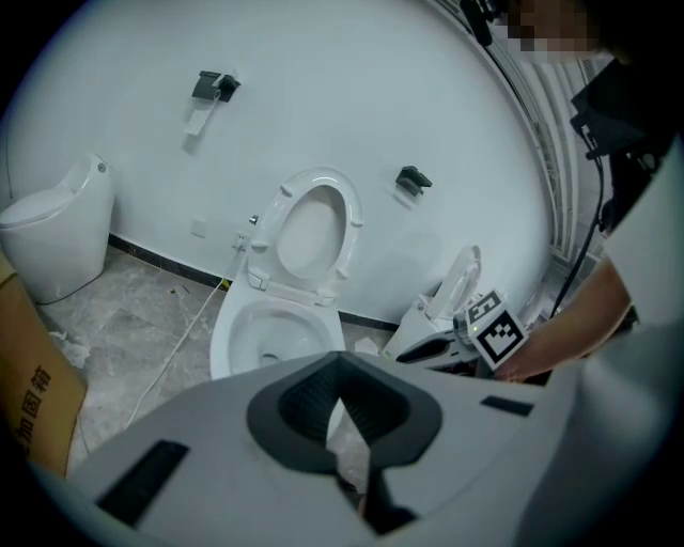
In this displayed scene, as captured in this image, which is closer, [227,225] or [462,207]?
[227,225]

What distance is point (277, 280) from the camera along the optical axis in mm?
517

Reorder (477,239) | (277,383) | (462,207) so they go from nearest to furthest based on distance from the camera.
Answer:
(277,383), (462,207), (477,239)

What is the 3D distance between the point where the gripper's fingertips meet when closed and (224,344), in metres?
0.32

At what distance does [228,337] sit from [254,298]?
0.552ft

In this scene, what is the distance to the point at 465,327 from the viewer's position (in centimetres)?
20.0

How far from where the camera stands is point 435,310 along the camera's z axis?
867 millimetres

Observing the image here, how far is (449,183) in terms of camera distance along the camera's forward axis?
34.90 inches

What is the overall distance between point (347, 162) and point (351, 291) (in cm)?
78.4

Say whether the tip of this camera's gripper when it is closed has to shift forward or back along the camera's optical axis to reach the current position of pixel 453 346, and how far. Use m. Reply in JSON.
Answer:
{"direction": "forward", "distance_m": 0.090}

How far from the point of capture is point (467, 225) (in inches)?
42.61

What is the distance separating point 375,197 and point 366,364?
0.92 metres

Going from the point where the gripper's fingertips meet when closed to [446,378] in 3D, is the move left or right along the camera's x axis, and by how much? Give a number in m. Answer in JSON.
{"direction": "right", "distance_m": 0.045}

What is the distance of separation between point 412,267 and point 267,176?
3.546 ft

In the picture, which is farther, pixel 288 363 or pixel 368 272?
pixel 368 272

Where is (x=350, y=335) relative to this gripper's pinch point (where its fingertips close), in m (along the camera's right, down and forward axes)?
(0.059, 0.405, 1.021)

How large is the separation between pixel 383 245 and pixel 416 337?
2.066 ft

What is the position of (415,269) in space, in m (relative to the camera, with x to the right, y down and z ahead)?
(0.560, -0.028, 1.151)

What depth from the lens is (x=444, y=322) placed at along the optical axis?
922 millimetres

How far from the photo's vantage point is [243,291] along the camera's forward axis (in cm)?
45.4

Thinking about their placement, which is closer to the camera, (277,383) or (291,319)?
(277,383)

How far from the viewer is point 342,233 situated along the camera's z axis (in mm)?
545

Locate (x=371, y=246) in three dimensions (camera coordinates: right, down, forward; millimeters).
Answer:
(189, -169, 982)

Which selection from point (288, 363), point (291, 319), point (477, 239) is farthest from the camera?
point (477, 239)

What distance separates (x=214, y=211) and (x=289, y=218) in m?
0.53

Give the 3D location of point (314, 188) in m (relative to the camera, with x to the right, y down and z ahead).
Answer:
(-0.084, -0.274, 0.480)

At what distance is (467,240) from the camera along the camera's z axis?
1.15m
